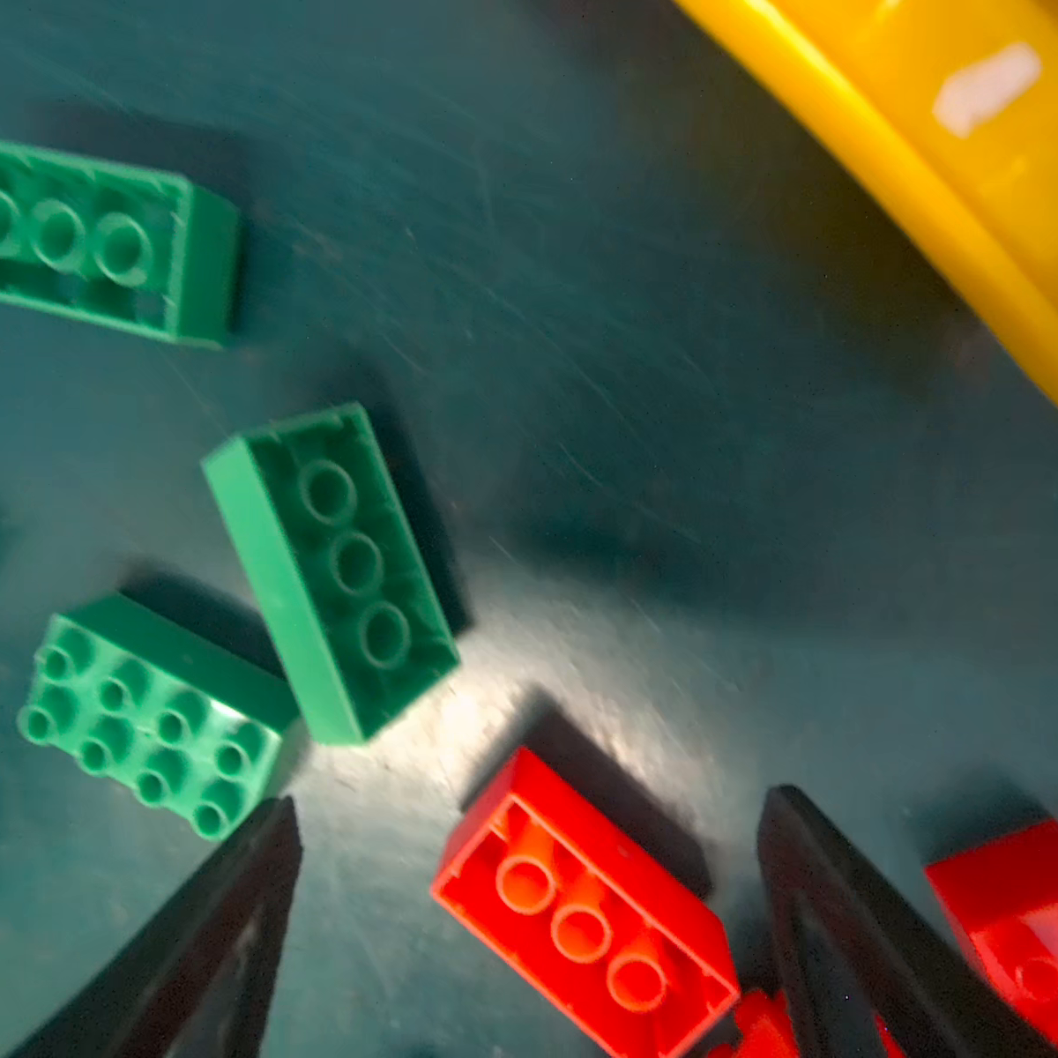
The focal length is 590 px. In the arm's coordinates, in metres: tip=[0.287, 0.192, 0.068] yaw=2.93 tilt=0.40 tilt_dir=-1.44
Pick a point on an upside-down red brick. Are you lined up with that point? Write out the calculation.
Upside-down red brick: pixel (581, 906)
Going straight down, the gripper lands at: (528, 682)
Offset right in the image ≈ 0.014 m
Offset up in the image ≈ -0.040 m
Image right, in the arm's axes = (cos(yaw), sin(yaw)) = (cos(2.93), sin(2.93)) = (-0.978, 0.210)
Image up, in the arm's axes = (-sin(yaw), cos(yaw)) = (-0.210, -0.978)
Move = offset right × image right + offset up × image up = 0.014 × (-0.978, 0.210) + (-0.040) × (-0.210, -0.978) = (-0.005, 0.042) m
Target = tip + move = (0.287, 0.192) + (-0.005, 0.042) = (0.282, 0.234) m
Length of the move = √((-0.005)² + 0.042²) = 0.042 m
Lined up (within 0.02 m)? 0.042 ≥ 0.02, so no
